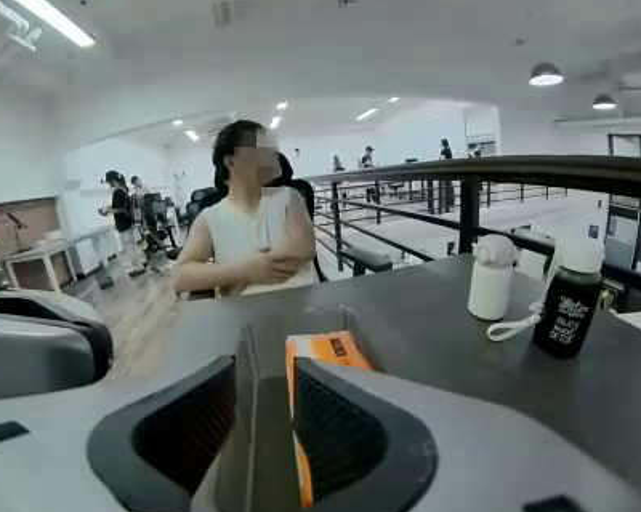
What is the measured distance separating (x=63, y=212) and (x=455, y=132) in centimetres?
764.0

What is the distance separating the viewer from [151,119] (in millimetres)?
2508

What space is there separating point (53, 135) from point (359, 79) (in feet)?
15.398

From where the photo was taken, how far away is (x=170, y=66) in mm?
2279

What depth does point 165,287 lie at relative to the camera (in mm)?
2467

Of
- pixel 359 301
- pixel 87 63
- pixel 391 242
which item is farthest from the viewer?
pixel 87 63

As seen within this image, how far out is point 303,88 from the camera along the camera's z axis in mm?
2889

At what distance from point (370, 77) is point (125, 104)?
350.2 cm

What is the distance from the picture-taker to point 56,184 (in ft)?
7.175

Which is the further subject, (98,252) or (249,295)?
(98,252)

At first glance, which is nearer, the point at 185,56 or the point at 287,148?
the point at 185,56

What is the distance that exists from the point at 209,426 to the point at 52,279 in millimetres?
3290

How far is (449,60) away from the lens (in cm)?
311.2

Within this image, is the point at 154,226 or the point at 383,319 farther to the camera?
the point at 154,226

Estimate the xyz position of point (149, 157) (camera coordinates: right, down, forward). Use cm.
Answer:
(-360.5, -217.1, 415.1)

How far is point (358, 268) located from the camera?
0.890 metres

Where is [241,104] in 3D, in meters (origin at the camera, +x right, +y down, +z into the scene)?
(-0.979, -2.040, 2.781)

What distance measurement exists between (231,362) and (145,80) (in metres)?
3.943

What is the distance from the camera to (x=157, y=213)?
11.375ft

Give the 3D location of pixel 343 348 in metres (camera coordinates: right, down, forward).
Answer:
(0.024, 0.089, 0.233)

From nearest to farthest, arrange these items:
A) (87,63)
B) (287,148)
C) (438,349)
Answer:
(438,349) → (87,63) → (287,148)

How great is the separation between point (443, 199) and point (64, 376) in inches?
202.68

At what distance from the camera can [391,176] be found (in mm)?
1185
